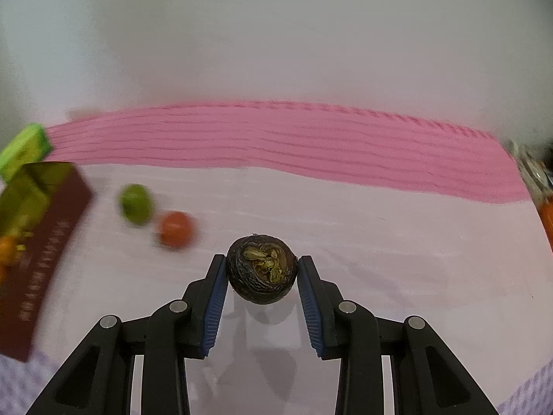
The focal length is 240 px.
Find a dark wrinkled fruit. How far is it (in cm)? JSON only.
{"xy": [261, 266], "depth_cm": 10.8}
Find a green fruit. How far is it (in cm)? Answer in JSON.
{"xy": [135, 200], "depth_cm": 19.4}
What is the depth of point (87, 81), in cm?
32.4
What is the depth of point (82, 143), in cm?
32.4
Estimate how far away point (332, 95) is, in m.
0.325
